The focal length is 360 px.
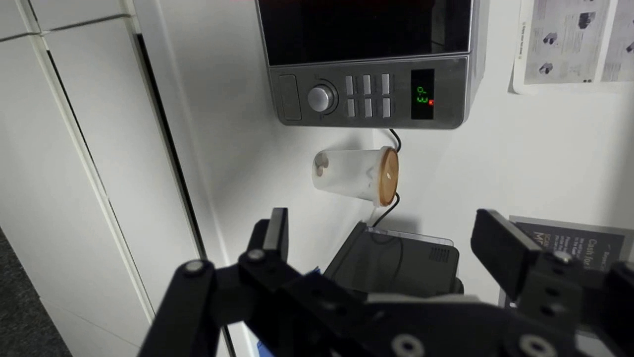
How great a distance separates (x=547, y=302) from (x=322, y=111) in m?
0.361

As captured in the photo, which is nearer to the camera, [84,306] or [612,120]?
[612,120]

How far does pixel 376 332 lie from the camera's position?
7.8 cm

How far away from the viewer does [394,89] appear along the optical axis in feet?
1.267

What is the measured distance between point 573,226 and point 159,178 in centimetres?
78.4

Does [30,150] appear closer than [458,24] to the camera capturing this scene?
No

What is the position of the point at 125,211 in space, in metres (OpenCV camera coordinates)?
(-0.281, 0.045, 0.529)

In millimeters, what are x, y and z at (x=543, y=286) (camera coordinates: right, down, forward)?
(61, 28, 98)

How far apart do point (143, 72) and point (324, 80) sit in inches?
7.73

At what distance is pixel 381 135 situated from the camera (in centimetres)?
86.5

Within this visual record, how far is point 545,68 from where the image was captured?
0.656 m

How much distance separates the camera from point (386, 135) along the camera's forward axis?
0.860 meters

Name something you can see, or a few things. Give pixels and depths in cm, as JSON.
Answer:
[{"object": "round knob", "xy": [321, 98], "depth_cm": 42.1}, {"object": "lit display", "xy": [422, 94], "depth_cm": 37.5}, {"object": "orange lid", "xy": [390, 176], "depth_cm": 56.9}, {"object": "microwave", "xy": [365, 34], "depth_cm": 37.8}]

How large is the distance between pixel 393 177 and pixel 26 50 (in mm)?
531

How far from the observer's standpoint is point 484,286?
893 millimetres

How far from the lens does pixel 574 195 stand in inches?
28.49

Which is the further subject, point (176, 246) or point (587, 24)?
point (587, 24)

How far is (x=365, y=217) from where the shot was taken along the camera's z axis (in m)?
0.848
